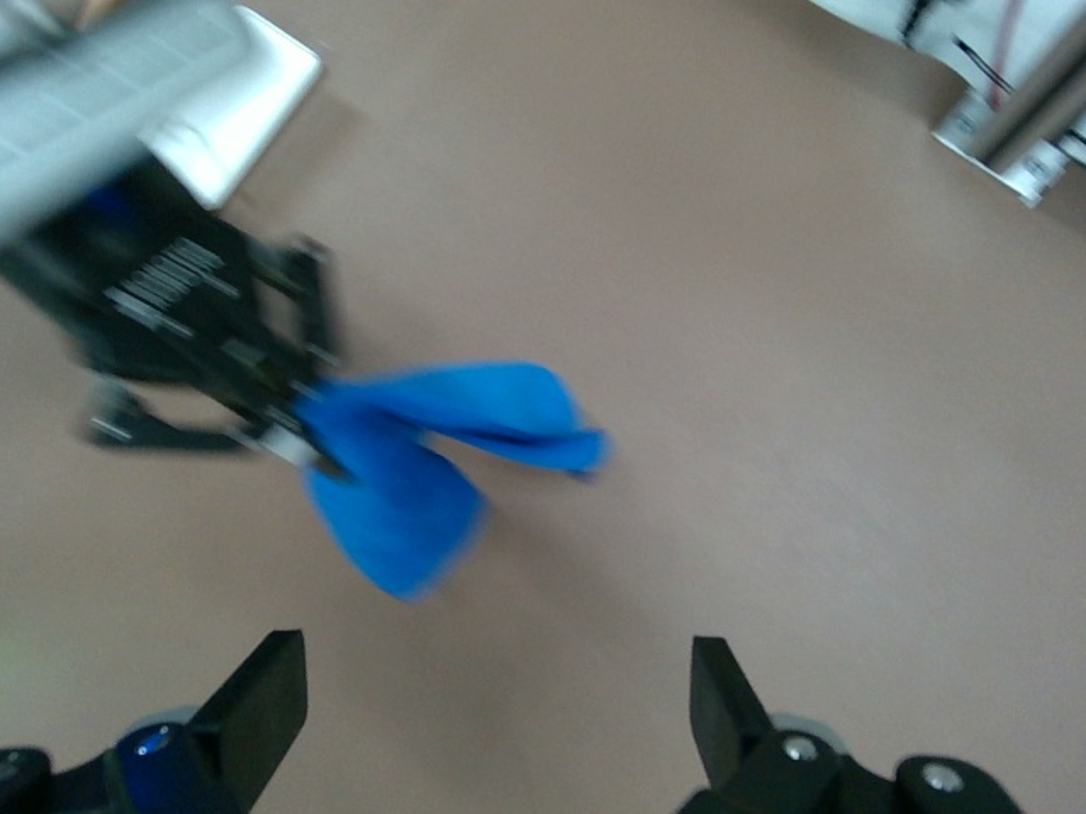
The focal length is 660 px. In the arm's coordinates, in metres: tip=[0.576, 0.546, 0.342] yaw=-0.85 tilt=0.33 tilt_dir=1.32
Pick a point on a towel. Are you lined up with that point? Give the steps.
Towel: at (426, 457)
Going straight down, the gripper lands at: (615, 554)
Gap right in the image ~ -0.096 m
Gap up in the image ~ 0.066 m
Image right, in the arm's axes = (cos(yaw), sin(yaw)) = (cos(-0.85), sin(-0.85)) = (0.660, -0.751)
Image up, in the arm's axes = (-sin(yaw), cos(yaw)) = (0.751, 0.660)
Move = gap right * image right + gap up * image up = -0.096 * (0.660, -0.751) + 0.066 * (0.751, 0.660) = (-0.014, 0.116) m
Target = tip + move = (0.576, 0.546) + (-0.014, 0.116) = (0.562, 0.662) m
Distance to move = sqrt((-0.014)**2 + 0.116**2) = 0.117 m
Lined up (within 0.02 m)? 0.117 >= 0.02, so no
